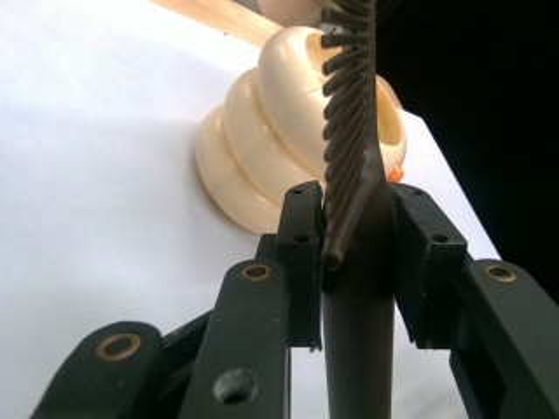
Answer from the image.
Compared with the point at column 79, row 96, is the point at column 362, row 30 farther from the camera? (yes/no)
No
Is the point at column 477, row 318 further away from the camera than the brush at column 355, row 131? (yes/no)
No
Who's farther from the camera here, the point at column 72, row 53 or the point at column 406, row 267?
The point at column 72, row 53
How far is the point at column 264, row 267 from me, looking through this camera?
About 75 mm
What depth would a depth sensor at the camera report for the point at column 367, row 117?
About 87 mm
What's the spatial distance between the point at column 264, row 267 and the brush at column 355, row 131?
About 38 mm
